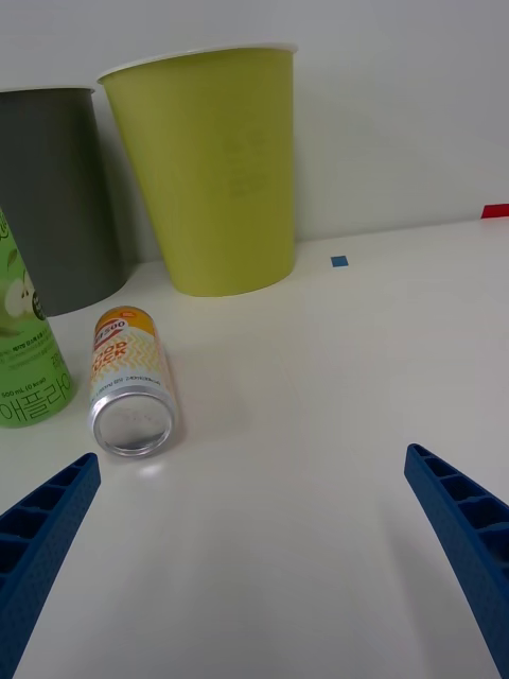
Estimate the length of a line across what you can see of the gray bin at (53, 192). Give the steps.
Physical span ~ 22.8 cm
Opposite edges: (35, 89), (75, 309)
Apparent span = sqrt((75 - 35)**2 + (309 - 89)**2) = 224 px
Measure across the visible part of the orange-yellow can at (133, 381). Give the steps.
Physical span ~ 5.0 cm
Opposite edges: (90, 381), (171, 381)
Apparent span = 171 - 90 = 81 px
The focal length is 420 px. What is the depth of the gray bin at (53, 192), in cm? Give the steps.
Depth = focal length * physical span / apparent span = 420 * 22.8 / 224 = 42.8 cm
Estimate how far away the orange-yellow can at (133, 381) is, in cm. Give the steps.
Depth = focal length * physical span / apparent span = 420 * 5.0 / 81 = 25.9 cm
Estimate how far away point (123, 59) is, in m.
0.505
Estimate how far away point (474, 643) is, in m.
0.150
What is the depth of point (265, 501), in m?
0.218
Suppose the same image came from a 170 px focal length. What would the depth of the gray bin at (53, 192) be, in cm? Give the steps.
Depth = focal length * physical span / apparent span = 170 * 22.8 / 224 = 17.3 cm
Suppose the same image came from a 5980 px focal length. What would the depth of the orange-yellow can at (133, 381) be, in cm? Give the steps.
Depth = focal length * physical span / apparent span = 5980 * 5.0 / 81 = 369.1 cm
